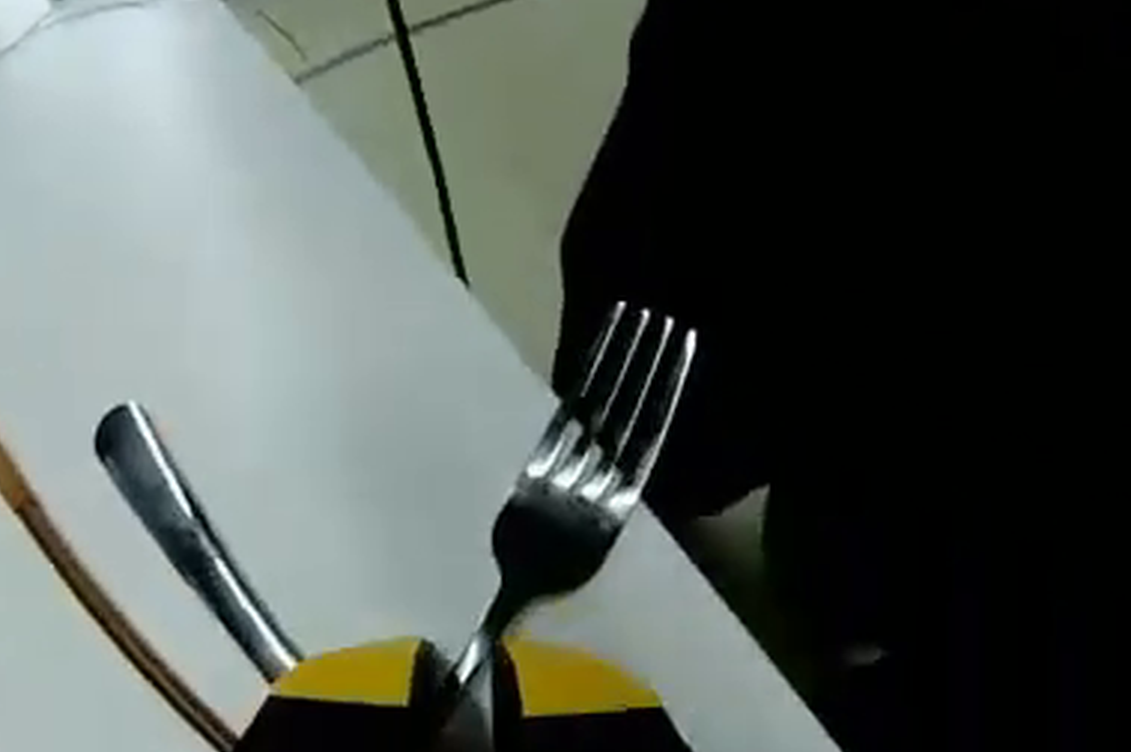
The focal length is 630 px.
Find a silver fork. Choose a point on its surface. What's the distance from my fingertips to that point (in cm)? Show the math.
Where the fingertips would meet: pixel (462, 583), depth ≈ 12.4 cm
Silver fork: pixel (565, 514), depth ≈ 13.3 cm
Ahead = object depth − fingertip depth = 13.3 − 12.4 = 0.9 cm
Right of the fingertips ≈ 2.2 cm
Down from the fingertips ≈ -1.3 cm
Distance = √(ahead² + right² + down²) = √(0.9² + 2.2² + (-1.3)²) = 2.7 cm
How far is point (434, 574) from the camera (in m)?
0.132
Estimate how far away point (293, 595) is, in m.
0.131
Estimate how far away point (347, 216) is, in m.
0.200
